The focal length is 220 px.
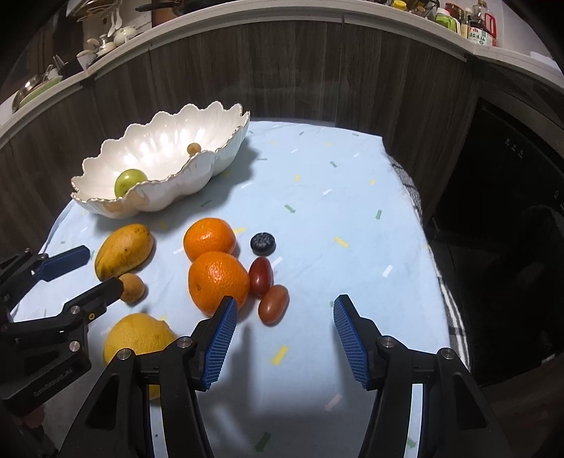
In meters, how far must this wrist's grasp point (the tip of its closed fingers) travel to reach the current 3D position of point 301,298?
0.035

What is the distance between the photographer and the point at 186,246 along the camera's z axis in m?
0.165

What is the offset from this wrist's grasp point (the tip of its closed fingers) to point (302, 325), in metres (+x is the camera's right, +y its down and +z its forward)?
(0.012, 0.022, 0.018)

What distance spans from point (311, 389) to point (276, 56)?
25.88 inches

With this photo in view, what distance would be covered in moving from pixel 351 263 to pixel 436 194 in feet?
2.152

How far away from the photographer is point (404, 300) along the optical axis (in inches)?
5.95

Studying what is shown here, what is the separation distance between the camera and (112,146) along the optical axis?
0.273 metres

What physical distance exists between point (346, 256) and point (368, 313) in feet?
0.179

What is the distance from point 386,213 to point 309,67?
0.479 m

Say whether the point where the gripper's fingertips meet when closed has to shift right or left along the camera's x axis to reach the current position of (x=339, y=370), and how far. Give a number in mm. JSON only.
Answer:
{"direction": "right", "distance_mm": 35}

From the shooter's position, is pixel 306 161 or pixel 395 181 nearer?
pixel 395 181

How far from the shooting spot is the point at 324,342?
0.453ft

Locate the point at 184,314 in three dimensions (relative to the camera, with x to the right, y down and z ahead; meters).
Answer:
(-0.080, 0.056, 0.153)

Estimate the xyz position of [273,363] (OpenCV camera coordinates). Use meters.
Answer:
(-0.008, 0.080, 0.130)

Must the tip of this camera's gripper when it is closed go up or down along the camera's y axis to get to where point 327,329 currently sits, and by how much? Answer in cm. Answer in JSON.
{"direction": "down", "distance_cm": 2.5}

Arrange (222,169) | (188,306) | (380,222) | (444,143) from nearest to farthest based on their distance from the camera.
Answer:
1. (188,306)
2. (380,222)
3. (222,169)
4. (444,143)

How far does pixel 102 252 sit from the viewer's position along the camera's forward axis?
159 mm

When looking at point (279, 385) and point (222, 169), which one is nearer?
point (279, 385)

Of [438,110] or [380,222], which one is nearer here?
[380,222]

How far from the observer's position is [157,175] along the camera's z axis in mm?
281

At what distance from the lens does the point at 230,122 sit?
301mm

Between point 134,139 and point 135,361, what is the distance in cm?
41.0

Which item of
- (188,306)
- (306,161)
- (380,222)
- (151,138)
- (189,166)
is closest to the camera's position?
(188,306)

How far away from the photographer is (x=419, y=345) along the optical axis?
12.6cm

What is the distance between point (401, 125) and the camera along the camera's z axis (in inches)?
19.43

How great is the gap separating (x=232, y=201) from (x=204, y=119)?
21.6 cm

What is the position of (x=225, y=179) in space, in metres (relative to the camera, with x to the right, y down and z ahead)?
(-0.079, -0.084, 0.271)
